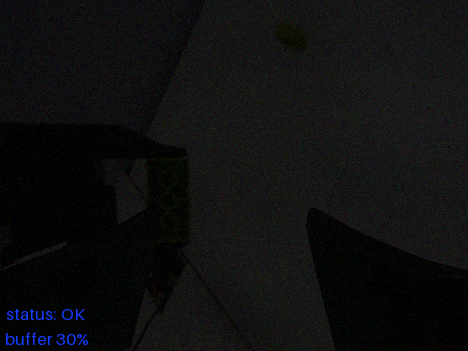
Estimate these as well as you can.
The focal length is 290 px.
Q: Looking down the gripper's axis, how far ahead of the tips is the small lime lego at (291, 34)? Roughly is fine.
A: Approximately 36 cm.
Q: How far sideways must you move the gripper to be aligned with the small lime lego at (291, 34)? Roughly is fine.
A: Right: 9 cm.
